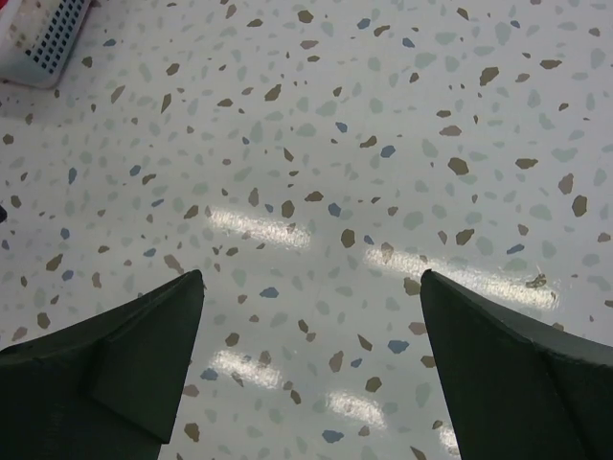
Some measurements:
Can you see whether the point at column 510, row 263 or the tray at column 43, row 43 is farther from the camera? Use a full sentence.
Of the point at column 510, row 263 and the tray at column 43, row 43, the camera is farther from the tray at column 43, row 43.
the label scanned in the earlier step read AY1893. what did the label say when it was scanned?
the scanned label read AY1893.
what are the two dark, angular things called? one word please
fingers
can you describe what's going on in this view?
the camera is looking down at a pale, shiny surface covered in brown, grey and bluish speckles, with some bright light reflections on it. two dark gripper fingers come in from the lower left and lower right, with nothing held between them. part of a white container with something red in it is cut off at one corner.
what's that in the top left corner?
it's part of a white plastic basket or tray with slotted sides.
